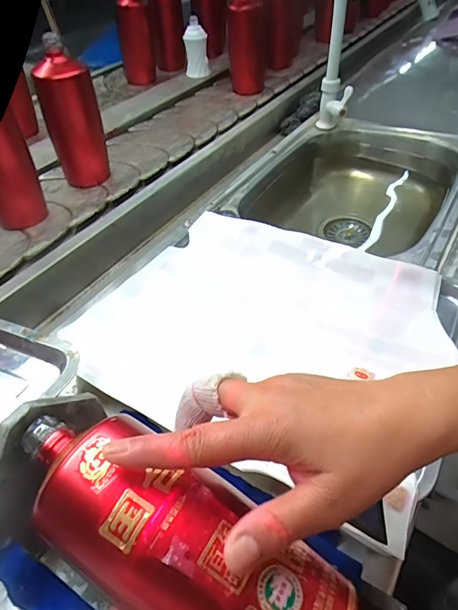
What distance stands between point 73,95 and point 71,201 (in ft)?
0.51

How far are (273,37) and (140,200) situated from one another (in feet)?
2.21

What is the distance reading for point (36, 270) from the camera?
0.54 metres

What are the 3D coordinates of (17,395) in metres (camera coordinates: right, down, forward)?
(-0.187, 0.081, 0.377)

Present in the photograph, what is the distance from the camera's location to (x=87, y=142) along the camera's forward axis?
2.218 ft

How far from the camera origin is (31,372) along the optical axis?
0.40 metres

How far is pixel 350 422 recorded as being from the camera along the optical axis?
0.22 m

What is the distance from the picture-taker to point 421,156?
835mm

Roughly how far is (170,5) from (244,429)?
49.57 inches

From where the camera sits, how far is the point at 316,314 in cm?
47.9

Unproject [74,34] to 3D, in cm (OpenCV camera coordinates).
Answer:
(-44.6, -78.0, 122.7)

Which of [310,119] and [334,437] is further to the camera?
[310,119]

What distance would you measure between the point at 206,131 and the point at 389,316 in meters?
0.58

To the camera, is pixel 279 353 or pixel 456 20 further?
pixel 456 20

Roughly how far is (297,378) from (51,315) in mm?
424

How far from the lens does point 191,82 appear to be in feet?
3.68

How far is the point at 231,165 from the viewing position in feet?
2.62

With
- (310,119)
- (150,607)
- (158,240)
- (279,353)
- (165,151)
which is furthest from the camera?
(310,119)

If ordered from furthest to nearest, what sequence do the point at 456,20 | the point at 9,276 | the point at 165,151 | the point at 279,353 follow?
1. the point at 456,20
2. the point at 165,151
3. the point at 9,276
4. the point at 279,353

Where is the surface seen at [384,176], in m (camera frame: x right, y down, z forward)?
(0.305, -0.252, 0.835)

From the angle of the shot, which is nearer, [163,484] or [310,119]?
[163,484]

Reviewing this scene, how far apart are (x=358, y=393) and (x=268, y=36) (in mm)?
1052

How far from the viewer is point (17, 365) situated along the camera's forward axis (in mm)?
407
